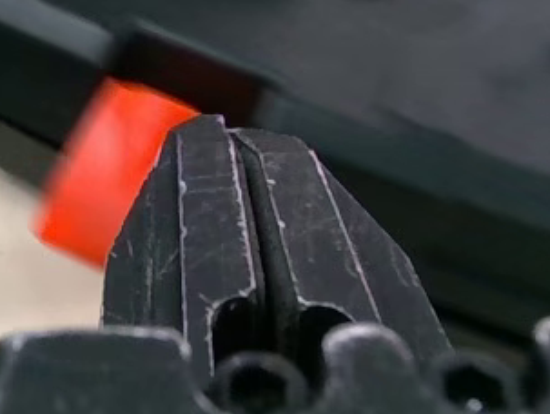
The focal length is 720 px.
the spot at (13, 215) observed depth	7 inches.
the spot at (501, 151) observed depth	6 inches.
the spot at (529, 33) observed depth	7 inches.
